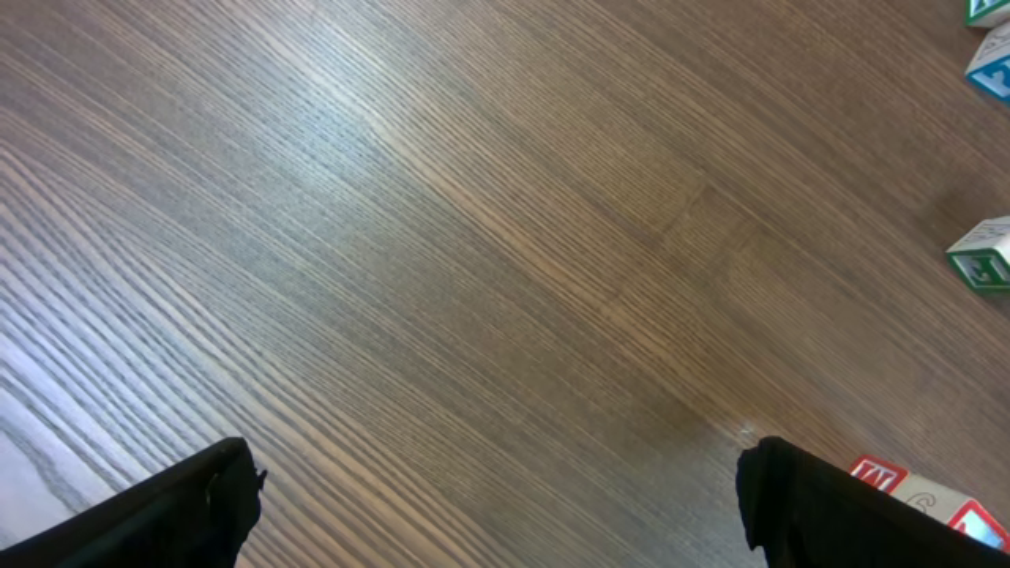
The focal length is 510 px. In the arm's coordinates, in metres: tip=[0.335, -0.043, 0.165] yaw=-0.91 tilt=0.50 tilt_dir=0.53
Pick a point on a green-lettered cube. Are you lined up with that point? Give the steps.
Green-lettered cube: at (980, 253)
Spot straight below the gripper: (481, 361)
Offset right in the picture ≈ 0.265 m
Offset up in the picture ≈ 0.061 m
Picture right, in the arm's axes = (cos(yaw), sin(yaw)) = (cos(-0.91), sin(-0.91)) = (0.614, -0.790)
Picture up, in the arm's axes = (-sin(yaw), cos(yaw)) = (0.790, 0.614)
Move = offset right * picture right + offset up * picture up = 0.265 * (0.614, -0.790) + 0.061 * (0.790, 0.614) = (0.211, -0.172) m
Target = tip + move = (0.335, -0.043) + (0.211, -0.172) = (0.546, -0.215) m
Distance to move = sqrt(0.211^2 + (-0.172)^2) = 0.272 m
Lined up (within 0.02 m)? 0.272 >= 0.02, so no
